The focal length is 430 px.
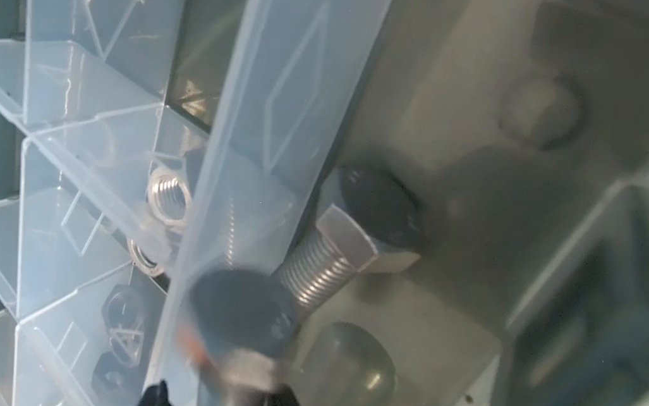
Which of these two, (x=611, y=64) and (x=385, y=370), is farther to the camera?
(x=385, y=370)

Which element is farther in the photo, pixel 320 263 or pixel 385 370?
pixel 385 370

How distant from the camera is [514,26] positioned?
98mm

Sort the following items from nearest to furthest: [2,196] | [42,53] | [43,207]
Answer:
[42,53]
[43,207]
[2,196]

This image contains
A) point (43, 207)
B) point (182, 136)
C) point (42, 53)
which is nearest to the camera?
point (42, 53)

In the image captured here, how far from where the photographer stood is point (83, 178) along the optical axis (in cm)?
9.5

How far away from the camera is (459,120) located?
0.109m

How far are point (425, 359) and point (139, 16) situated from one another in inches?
4.88

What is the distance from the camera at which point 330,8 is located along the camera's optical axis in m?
0.081

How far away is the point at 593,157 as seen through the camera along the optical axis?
101mm

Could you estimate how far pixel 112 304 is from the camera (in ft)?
0.522

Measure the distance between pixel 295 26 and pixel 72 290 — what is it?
0.449 ft

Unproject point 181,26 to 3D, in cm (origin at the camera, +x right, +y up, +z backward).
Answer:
(-4.9, 5.7, -13.5)

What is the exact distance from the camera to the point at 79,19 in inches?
3.90

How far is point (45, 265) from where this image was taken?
0.132 meters

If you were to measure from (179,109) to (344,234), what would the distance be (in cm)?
8.1

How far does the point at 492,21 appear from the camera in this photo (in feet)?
0.327

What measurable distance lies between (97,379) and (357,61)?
4.89 inches

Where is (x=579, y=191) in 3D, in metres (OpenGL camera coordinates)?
(0.050, 0.003, -0.104)

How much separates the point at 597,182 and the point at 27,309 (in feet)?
0.543

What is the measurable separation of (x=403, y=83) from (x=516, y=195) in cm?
3.4

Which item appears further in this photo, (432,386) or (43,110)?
(432,386)

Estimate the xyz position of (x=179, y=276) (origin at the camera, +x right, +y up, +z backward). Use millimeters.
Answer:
(-30, -14, -84)
